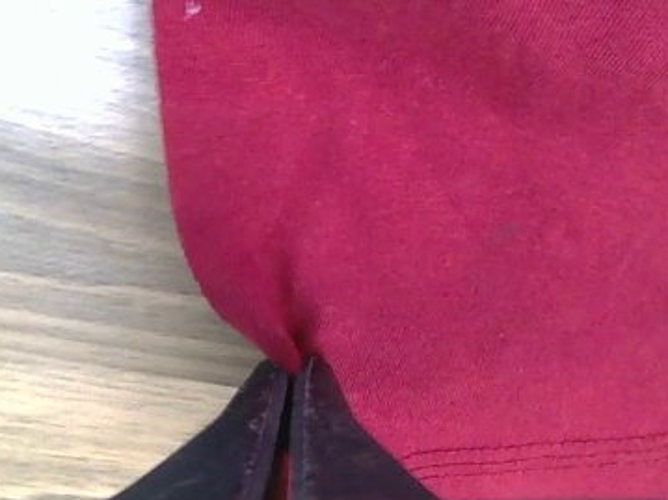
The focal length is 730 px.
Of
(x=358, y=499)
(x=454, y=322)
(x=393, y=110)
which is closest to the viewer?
(x=358, y=499)

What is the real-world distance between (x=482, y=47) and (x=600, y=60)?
1.9 centimetres

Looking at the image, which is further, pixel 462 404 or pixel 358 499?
pixel 462 404

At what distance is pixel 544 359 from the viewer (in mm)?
154

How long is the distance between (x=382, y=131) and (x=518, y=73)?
24 millimetres

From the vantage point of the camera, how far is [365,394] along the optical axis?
0.153 meters

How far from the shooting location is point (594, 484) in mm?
176

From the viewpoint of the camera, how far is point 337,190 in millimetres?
129

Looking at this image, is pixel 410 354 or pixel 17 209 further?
pixel 410 354

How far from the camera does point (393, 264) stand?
13.8 cm

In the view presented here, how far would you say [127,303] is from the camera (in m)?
0.139

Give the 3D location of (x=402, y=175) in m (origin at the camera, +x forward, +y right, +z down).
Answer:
(0.129, 0.012, -0.013)

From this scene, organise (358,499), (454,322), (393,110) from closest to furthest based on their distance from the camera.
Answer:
(358,499) → (393,110) → (454,322)

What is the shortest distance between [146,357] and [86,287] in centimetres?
2.0

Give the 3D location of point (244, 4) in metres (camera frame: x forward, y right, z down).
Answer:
(0.111, -0.013, -0.037)

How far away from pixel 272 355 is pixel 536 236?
5.5 cm

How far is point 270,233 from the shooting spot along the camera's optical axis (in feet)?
0.429

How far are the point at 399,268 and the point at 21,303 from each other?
7.2 cm

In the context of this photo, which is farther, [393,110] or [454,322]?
[454,322]

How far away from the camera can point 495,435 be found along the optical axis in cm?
16.6

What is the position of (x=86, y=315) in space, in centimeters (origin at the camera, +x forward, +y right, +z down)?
(13.9, -4.8, 1.3)

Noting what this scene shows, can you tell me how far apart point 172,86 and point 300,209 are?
0.031m

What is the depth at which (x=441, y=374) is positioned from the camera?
0.152m
